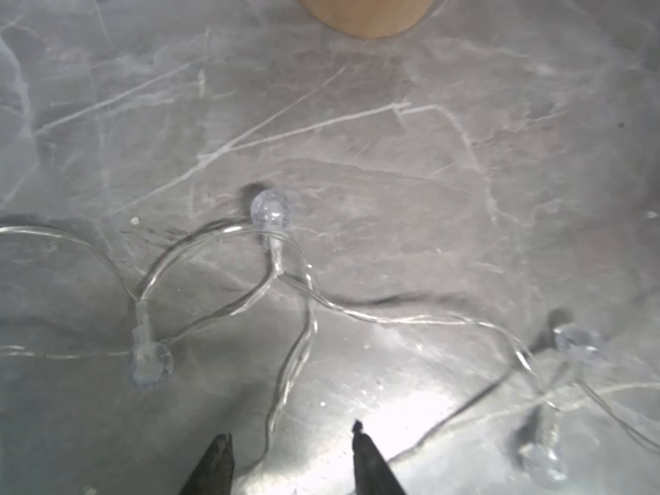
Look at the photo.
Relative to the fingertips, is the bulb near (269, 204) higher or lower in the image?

higher

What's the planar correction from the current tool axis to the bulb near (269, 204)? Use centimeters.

left: 1.2 cm; up: 4.8 cm

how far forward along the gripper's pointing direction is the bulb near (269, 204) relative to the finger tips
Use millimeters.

69 mm

